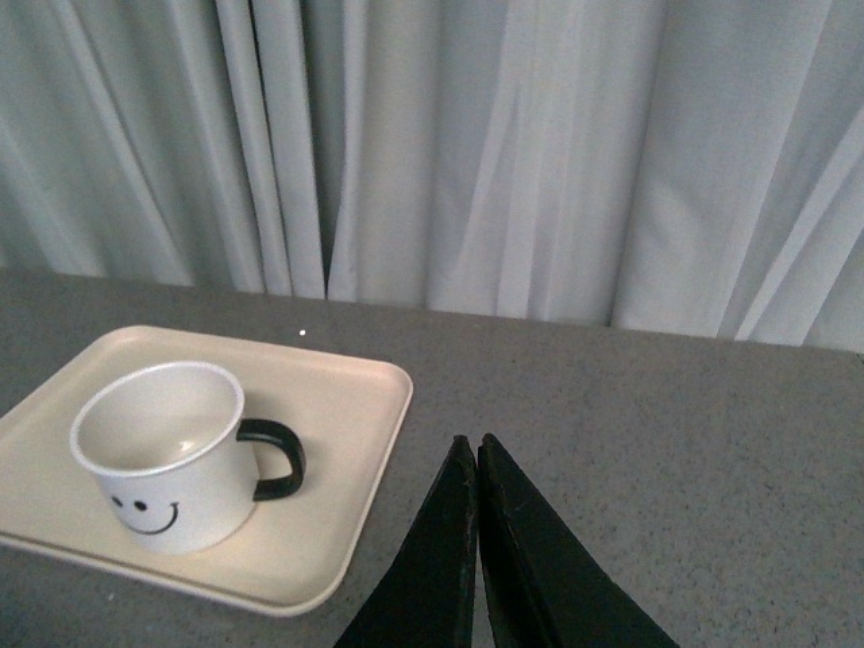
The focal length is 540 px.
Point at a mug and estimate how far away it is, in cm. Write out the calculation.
Position in the image: (157, 435)
Opposite edges: (133, 373), (240, 524)
Apparent size = √((240 - 133)² + (524 - 373)²) = 185 px
Actual size ≈ 11.9 cm
Depth = focal length × actual size / apparent size = 540 × 11.9 / 185 = 34.7 cm
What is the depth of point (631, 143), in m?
0.451
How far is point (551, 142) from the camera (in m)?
0.440
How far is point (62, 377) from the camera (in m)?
0.473
